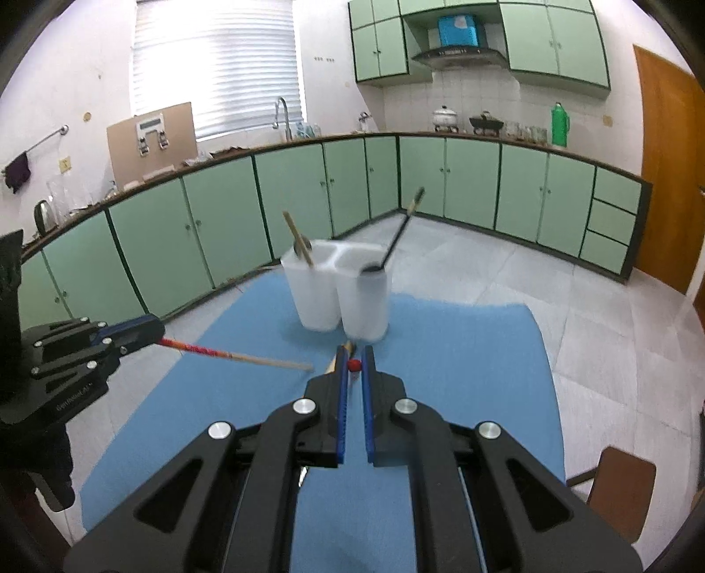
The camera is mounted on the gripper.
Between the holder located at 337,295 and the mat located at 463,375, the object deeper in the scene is the holder.
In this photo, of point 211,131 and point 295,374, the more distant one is point 211,131.
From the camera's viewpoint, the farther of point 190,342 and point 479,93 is point 479,93.
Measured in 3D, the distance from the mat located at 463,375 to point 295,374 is 225 mm.
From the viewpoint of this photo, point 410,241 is 1908 mm away.
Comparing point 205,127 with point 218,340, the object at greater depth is point 205,127.
